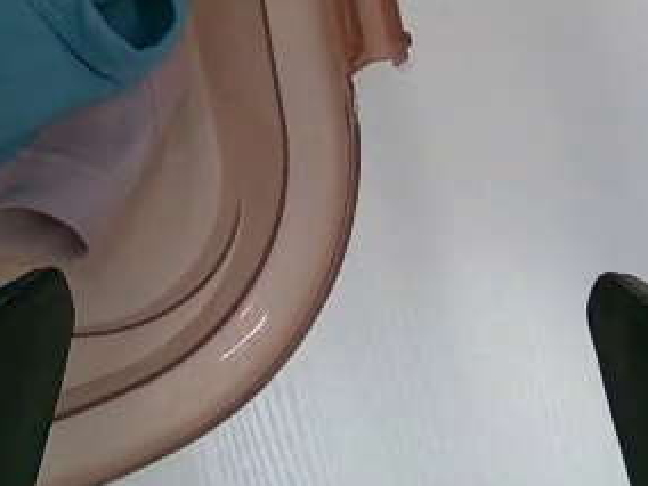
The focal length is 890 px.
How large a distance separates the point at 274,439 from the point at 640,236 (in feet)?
0.663

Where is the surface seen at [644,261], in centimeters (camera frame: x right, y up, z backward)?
(15.6, -0.9, -43.0)

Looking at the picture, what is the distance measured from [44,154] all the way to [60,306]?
0.187 metres

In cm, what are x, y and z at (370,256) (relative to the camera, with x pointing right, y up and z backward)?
(2.0, -0.5, -38.8)

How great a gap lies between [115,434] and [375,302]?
0.522 feet

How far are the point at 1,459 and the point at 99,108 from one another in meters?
0.221

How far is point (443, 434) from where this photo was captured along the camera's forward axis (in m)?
0.392

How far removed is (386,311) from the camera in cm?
38.8

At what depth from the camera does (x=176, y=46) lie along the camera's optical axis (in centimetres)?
33.9

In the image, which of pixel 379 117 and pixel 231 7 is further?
pixel 379 117

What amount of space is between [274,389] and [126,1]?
6.48 inches

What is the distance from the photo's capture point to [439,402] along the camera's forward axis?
1.288 feet

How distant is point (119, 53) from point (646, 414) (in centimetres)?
23.2

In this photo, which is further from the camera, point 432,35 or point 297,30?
point 432,35

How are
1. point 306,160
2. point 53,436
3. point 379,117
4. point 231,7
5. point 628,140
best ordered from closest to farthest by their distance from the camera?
point 53,436 < point 306,160 < point 231,7 < point 379,117 < point 628,140

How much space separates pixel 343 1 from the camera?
0.893ft

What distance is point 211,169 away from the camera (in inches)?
13.54

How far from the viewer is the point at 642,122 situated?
1.433ft

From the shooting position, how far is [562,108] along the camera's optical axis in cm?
42.4

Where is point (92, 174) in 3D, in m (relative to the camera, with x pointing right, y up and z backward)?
(-0.082, 0.025, -0.317)

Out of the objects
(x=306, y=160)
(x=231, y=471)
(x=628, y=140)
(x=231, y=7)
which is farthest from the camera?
(x=628, y=140)

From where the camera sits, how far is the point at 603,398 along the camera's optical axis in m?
0.417

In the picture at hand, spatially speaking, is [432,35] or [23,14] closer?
[23,14]
